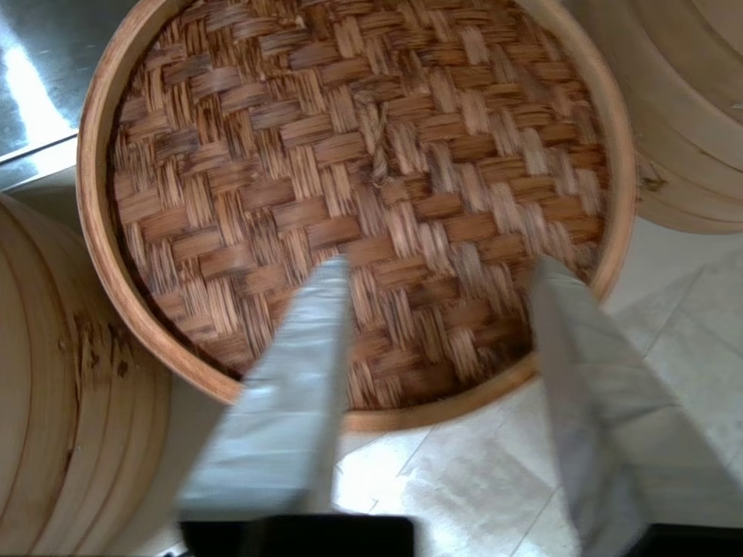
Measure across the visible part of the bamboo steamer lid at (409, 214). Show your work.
Physical span ≈ 26.0 cm
Edge pixels: (82, 214), (632, 214)
Apparent span = 632 - 82 = 550 px
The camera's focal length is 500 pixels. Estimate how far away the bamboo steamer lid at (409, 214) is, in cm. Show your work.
Distance from the camera = focal length · physical span / apparent span = 500 · 26.0 / 550 = 23.6 cm
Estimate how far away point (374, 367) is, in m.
0.231
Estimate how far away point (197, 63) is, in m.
0.251
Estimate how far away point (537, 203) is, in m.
0.248
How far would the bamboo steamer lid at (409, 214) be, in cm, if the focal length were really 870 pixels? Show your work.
Distance from the camera = focal length · physical span / apparent span = 870 · 26.0 / 550 = 41.1 cm
